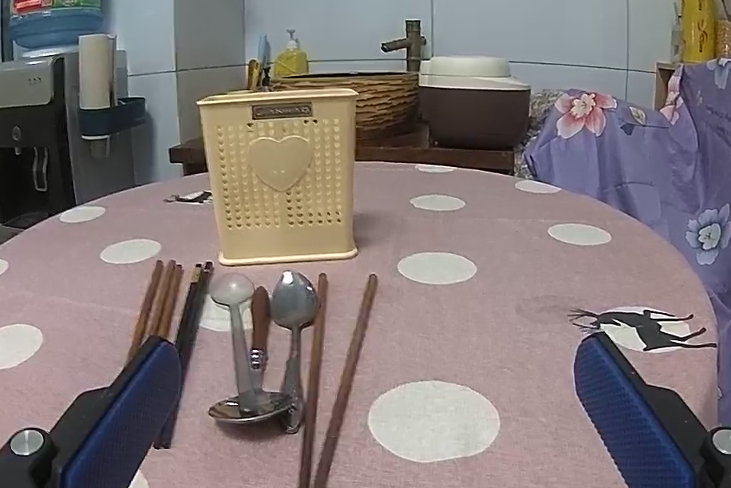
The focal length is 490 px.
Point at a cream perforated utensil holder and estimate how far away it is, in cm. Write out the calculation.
Position in the image: (284, 178)
Opposite edges: (210, 179), (353, 173)
Apparent size = sqrt((353 - 210)^2 + (179 - 173)^2) = 143 px
True size ≈ 12.9 cm
Depth = focal length * true size / apparent size = 490 * 12.9 / 143 = 44.2 cm
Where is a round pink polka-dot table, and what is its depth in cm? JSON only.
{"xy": [535, 378], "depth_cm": 27.4}
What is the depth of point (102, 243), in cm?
49.5
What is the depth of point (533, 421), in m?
0.24
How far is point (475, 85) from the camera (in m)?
0.91
